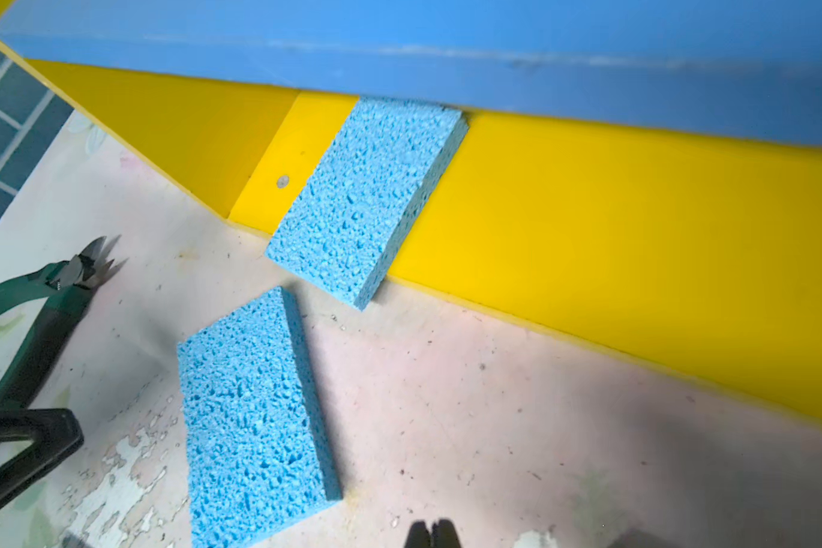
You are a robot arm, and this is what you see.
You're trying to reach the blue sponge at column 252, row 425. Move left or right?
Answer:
Left.
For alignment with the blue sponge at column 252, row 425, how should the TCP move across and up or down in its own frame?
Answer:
0.089 m to the left / 0.060 m down.
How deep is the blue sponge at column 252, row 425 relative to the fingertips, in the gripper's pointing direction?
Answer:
0.104 m.
